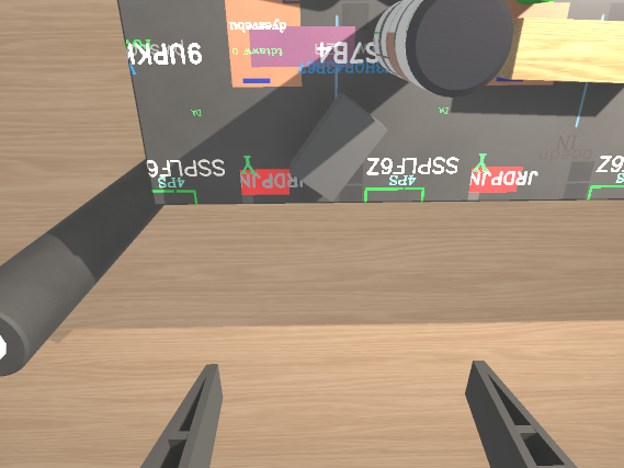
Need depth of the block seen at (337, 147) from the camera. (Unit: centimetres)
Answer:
33.6 cm
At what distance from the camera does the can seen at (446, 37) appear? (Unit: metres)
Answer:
0.212 m
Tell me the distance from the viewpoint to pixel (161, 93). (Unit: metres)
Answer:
0.352 m
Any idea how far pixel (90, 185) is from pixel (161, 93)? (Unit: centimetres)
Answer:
76.7 cm
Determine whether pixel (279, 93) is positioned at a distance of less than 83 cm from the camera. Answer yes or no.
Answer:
Yes
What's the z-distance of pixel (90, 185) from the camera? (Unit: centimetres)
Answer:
101.4 cm
